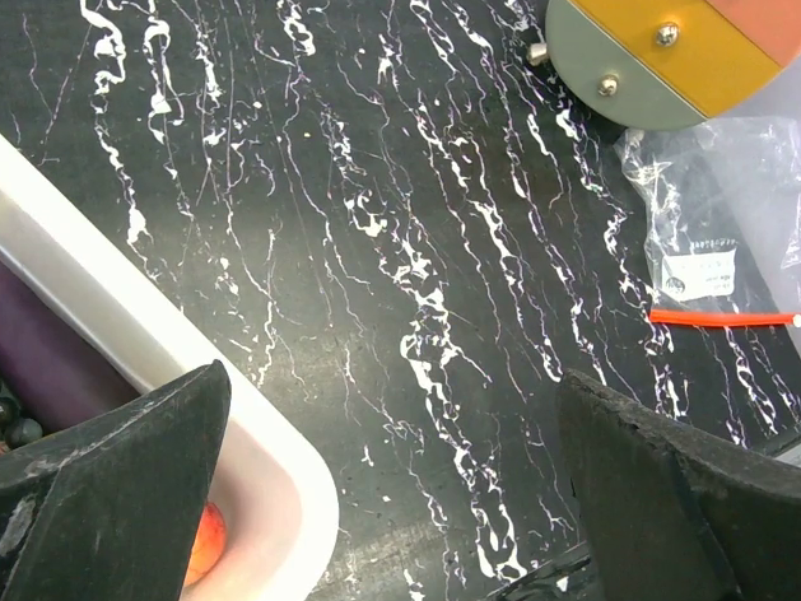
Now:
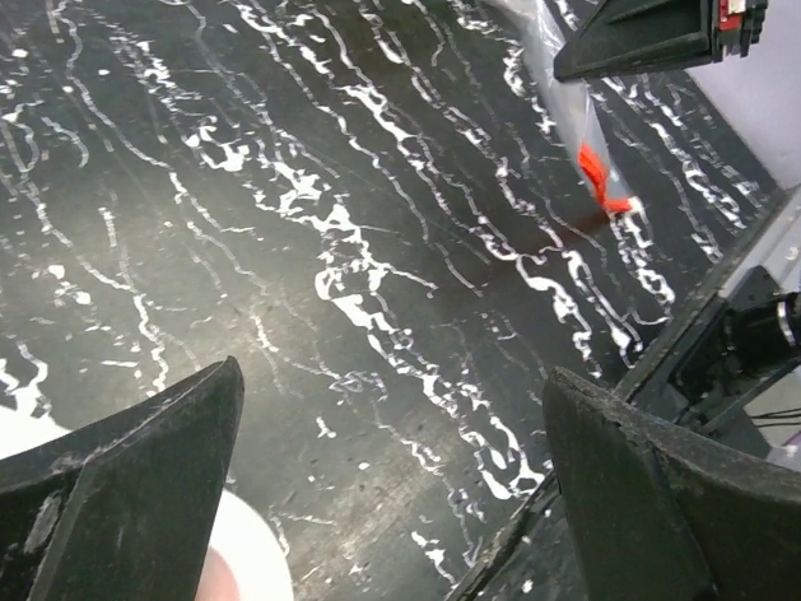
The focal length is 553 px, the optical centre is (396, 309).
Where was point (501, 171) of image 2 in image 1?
[575, 308]
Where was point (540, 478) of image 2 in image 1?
[523, 572]
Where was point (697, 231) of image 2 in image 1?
[731, 419]
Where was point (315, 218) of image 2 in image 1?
[417, 292]
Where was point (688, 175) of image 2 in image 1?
[738, 369]
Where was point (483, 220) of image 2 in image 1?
[547, 342]
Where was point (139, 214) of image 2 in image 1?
[293, 243]
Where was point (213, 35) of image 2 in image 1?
[391, 132]
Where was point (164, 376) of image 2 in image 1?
[267, 367]
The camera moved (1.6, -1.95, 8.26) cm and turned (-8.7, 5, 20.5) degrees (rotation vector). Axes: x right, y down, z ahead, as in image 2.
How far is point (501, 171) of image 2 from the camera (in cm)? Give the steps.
In image 1: (575, 308)
Lens distortion: small
With the camera's turn undone = (575, 308) rotated by (8.7, -5, -20.5) degrees = (501, 172)
Shift in y = 172 - 171 = 1 px, too small to triangulate
Estimated depth: about 47.2 cm
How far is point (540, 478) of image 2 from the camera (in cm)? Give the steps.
In image 1: (523, 572)
Lens distortion: small
With the camera's turn undone = (523, 572) rotated by (8.7, -5, -20.5) degrees = (532, 425)
Shift in y = 425 - 478 = -53 px
Pixels from centre = 425 - 309 = 116 px
Depth = (focal length * move down - pixels from centre * move ahead) / shift = (553 * (-1.95) - 116 * 8.26) / (-53) = (-1078.35 - 958.16) / (-53) = -2036.51 / (-53) = 38.4 cm
